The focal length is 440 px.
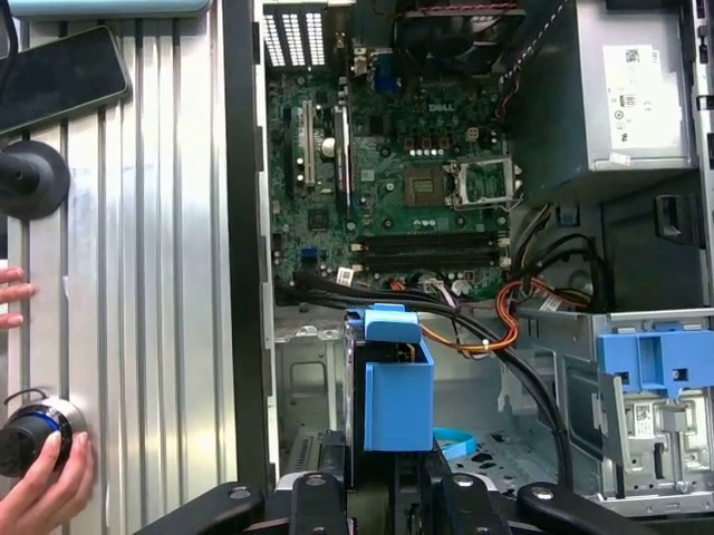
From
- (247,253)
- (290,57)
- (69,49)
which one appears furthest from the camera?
(69,49)

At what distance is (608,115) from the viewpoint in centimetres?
32.2

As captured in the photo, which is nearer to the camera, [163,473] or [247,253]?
[247,253]

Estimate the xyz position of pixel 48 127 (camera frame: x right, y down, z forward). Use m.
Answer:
(-0.328, -0.154, 0.463)

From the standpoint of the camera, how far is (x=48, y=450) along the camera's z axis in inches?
15.97

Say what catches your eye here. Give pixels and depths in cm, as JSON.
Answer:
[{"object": "motherboard", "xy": [413, 190], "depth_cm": 45.5}, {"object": "disk", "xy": [398, 385], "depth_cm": 12.6}]

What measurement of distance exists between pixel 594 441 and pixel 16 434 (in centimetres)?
49.0

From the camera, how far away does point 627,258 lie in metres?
0.429

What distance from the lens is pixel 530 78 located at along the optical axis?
406 mm

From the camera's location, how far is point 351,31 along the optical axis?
15.38 inches

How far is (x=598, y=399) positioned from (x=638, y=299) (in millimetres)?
160

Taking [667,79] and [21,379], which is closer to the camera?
[667,79]

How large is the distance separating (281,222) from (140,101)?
20.5 cm

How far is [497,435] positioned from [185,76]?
0.506 m

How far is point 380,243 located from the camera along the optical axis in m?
0.448

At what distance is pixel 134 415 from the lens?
1.473 ft

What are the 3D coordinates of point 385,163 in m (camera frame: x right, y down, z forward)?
(0.029, -0.113, 0.457)

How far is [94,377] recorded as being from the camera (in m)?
0.450
